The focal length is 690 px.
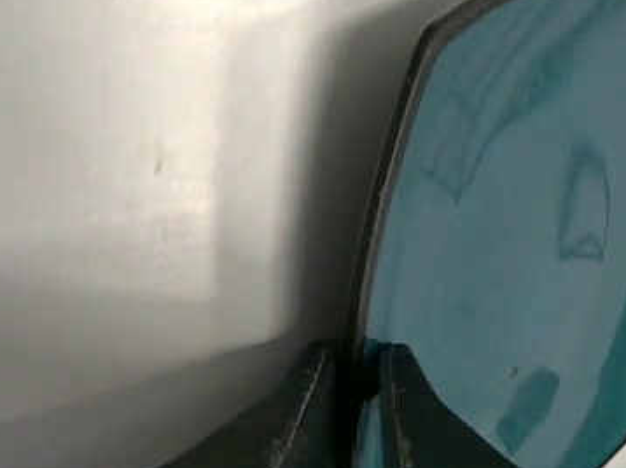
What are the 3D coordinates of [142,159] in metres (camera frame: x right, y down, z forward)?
(-0.025, -0.011, 0.105)

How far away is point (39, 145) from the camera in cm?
9.4

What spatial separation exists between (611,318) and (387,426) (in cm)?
16.5

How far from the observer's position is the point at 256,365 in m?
0.132

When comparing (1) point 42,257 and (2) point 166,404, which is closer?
(1) point 42,257

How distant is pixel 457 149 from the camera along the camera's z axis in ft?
0.481

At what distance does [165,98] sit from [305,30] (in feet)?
0.102

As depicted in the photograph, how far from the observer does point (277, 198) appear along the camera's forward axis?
0.126 metres

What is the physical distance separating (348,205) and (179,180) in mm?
43

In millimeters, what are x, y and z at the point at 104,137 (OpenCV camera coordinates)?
(-29, -13, 100)

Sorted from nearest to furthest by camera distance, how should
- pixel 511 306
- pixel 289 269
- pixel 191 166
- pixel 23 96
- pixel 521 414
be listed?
1. pixel 23 96
2. pixel 191 166
3. pixel 289 269
4. pixel 511 306
5. pixel 521 414

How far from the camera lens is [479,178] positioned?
0.513 ft

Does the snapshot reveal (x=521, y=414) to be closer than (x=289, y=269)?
No

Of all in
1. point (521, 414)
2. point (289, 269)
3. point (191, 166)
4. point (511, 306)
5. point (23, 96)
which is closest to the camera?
point (23, 96)

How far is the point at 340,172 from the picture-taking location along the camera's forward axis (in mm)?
138

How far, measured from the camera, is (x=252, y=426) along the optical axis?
9.6 cm

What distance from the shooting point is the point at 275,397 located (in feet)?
0.355

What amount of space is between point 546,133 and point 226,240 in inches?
3.73

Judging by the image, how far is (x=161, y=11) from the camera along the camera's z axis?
4.03 inches

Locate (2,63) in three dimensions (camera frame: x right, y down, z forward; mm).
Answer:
(-38, -21, 88)

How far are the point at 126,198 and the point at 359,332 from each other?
0.051 meters
